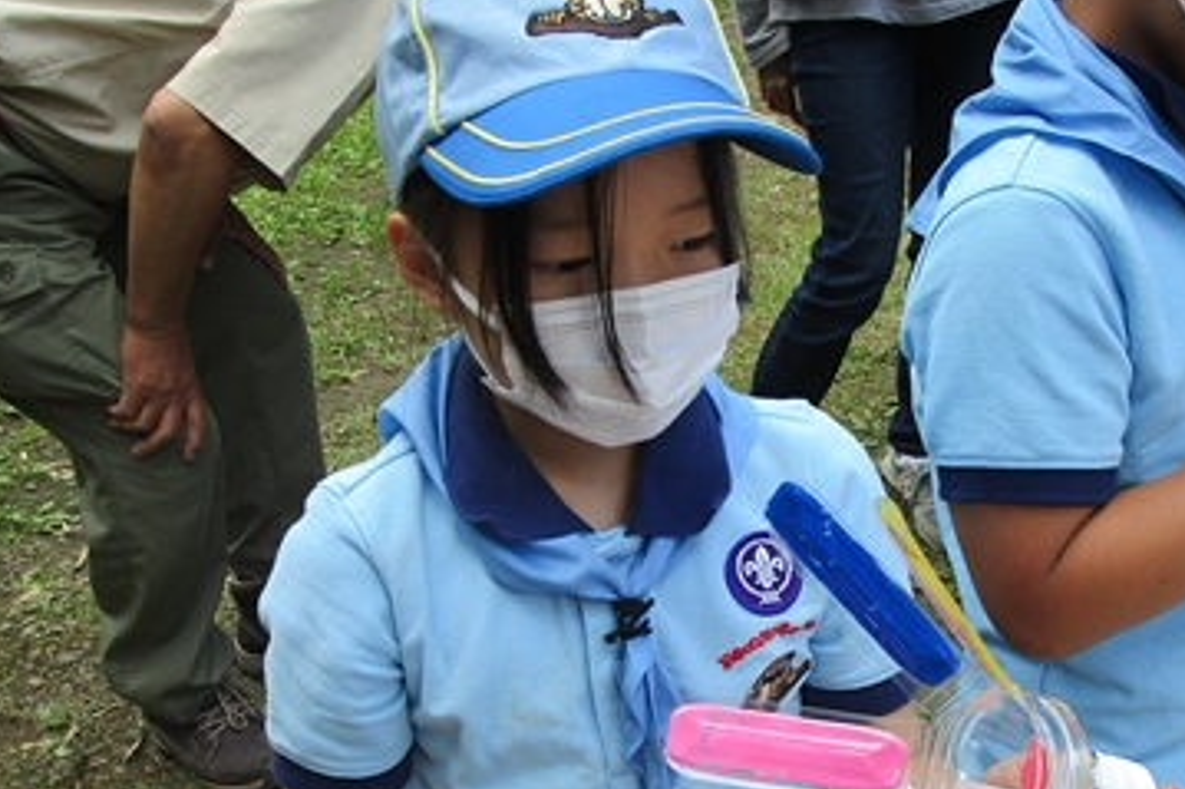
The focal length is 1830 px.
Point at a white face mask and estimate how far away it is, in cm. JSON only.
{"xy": [585, 364], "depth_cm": 85.8}
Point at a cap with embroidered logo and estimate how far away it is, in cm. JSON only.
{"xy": [556, 61], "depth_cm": 80.0}
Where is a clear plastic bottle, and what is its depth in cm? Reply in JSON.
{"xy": [929, 787], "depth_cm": 75.1}
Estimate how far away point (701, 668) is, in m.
0.894
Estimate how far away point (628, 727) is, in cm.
88.6
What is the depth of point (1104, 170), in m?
0.945
